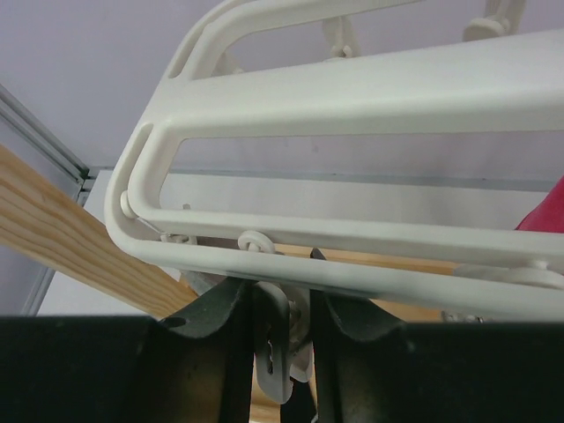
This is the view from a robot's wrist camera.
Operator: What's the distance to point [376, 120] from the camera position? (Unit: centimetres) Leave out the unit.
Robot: 11.0
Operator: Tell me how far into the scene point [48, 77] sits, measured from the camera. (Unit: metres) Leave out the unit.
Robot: 0.512
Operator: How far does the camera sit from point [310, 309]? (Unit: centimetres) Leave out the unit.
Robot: 12.0
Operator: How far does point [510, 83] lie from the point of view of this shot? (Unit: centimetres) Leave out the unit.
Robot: 9.5
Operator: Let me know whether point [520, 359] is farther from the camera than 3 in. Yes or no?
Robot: No.
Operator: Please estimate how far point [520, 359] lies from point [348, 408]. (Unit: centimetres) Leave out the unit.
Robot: 4.2
